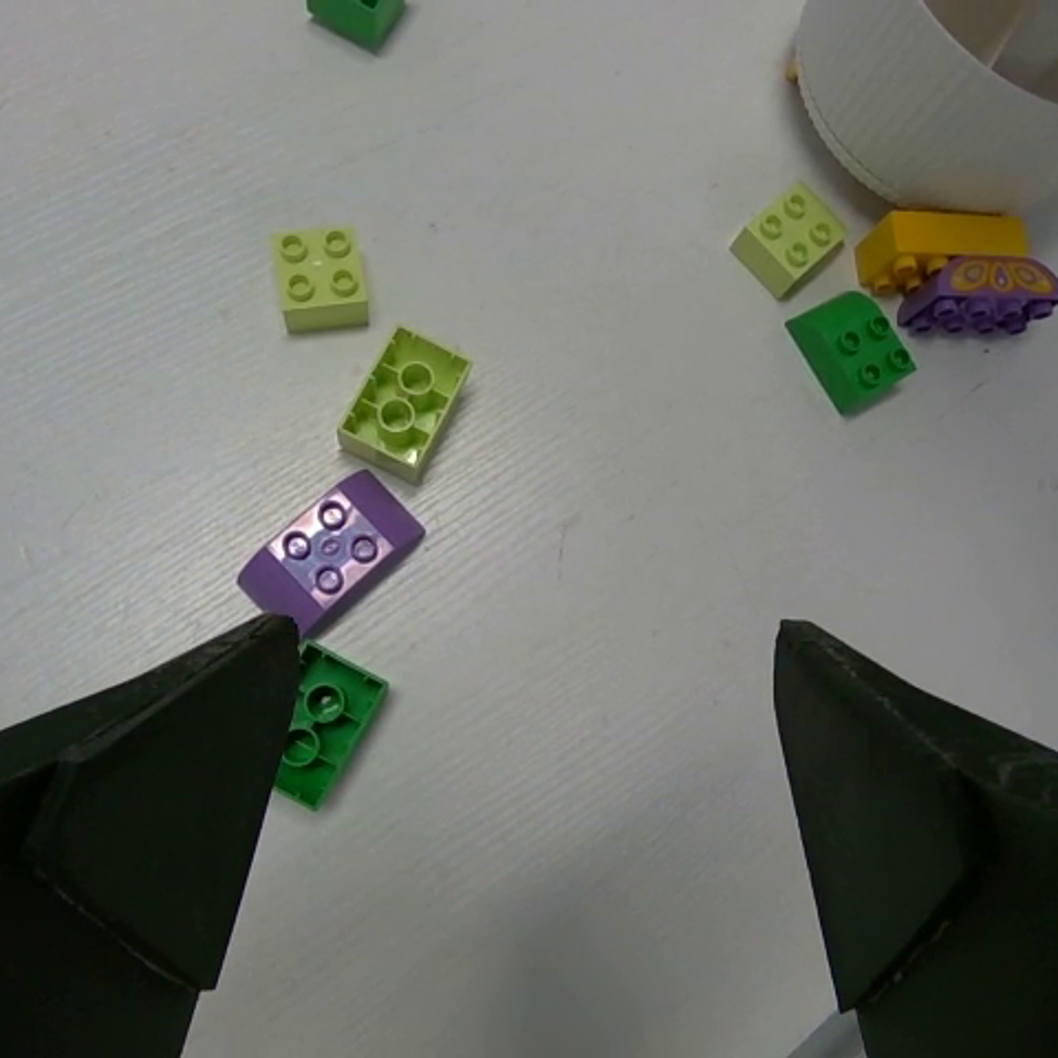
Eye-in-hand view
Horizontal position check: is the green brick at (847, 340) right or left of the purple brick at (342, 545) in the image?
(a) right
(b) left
a
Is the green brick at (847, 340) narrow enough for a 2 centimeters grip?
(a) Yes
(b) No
b
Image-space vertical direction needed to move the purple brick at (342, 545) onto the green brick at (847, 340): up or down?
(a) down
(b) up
b
